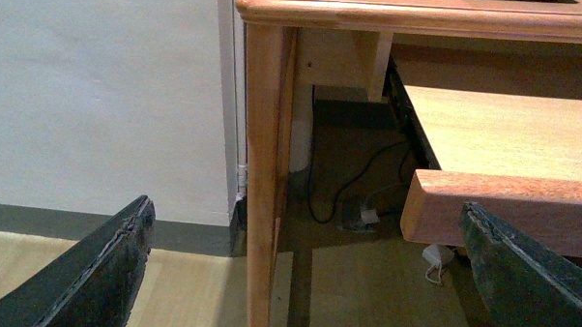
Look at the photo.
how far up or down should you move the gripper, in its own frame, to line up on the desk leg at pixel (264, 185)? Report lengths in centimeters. 23.3 cm down.
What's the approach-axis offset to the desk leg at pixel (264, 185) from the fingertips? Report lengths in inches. 12.3 in.
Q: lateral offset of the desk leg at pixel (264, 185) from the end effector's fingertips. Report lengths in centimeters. 1.8 cm left.
